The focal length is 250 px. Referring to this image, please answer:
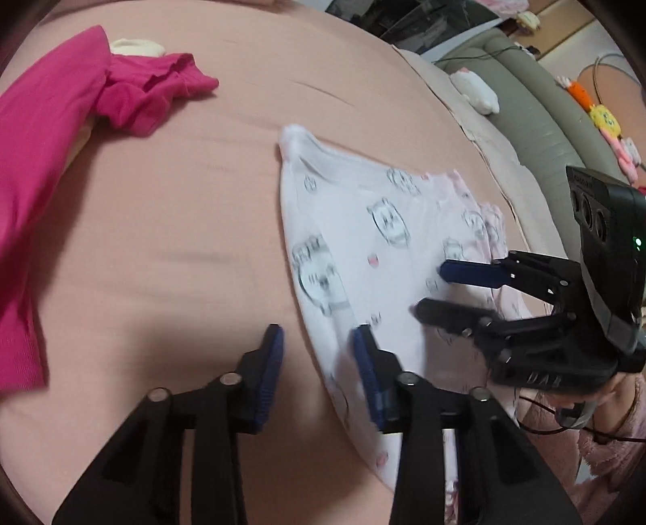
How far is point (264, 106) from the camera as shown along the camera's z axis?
0.178 metres

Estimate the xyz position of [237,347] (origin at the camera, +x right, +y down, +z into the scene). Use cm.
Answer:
(-3.8, 3.7, 10.6)

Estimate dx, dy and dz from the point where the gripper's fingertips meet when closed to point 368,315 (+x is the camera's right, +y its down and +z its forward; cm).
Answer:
(2.9, -0.6, 1.3)

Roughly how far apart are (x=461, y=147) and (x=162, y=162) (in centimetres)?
57.3

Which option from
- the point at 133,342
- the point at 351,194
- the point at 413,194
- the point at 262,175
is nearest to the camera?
the point at 133,342

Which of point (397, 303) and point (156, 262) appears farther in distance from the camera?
point (397, 303)

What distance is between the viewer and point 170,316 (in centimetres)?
9.6

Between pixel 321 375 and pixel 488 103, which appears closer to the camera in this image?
pixel 321 375

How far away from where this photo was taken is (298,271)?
132 mm

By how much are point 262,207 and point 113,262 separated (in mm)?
89

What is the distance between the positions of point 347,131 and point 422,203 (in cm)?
10.2

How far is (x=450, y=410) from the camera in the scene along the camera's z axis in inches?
2.35

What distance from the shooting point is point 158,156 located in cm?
11.7

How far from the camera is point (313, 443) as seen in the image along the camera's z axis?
0.103 metres

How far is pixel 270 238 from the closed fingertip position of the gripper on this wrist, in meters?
0.057

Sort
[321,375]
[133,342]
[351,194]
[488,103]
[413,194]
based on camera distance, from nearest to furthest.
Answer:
[133,342] < [321,375] < [351,194] < [413,194] < [488,103]

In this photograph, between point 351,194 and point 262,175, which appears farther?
point 351,194

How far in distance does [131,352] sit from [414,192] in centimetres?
25.2

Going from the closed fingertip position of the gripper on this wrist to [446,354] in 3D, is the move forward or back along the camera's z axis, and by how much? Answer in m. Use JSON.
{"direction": "forward", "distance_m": 0.031}

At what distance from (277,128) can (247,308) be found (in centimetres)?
14.1

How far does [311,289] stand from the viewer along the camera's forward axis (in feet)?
0.426

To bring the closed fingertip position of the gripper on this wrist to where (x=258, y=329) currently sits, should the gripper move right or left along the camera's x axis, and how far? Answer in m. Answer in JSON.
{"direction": "left", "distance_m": 0.029}

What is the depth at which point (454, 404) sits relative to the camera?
2.45 inches

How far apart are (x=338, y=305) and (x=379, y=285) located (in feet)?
0.126

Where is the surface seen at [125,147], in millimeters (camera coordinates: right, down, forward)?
(-121, -74, 107)

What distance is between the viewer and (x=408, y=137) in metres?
0.295

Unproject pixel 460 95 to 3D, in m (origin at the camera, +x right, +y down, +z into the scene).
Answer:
(0.597, -0.721, 0.748)
